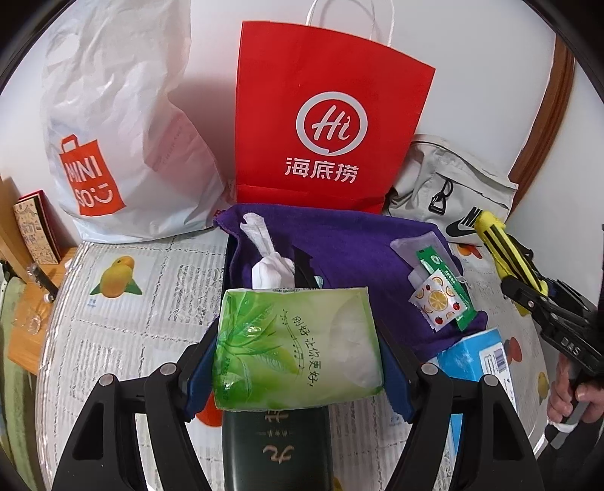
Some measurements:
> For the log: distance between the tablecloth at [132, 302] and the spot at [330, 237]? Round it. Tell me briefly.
Looks like 28 cm.
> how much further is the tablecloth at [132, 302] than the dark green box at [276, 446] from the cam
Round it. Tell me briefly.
Roughly 10 cm farther from the camera.
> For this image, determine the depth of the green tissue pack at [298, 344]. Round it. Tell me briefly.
Around 9 cm.
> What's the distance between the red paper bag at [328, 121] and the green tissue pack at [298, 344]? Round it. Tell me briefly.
Straight line: 24 cm.
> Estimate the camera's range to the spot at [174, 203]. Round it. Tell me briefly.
Close to 24 cm.
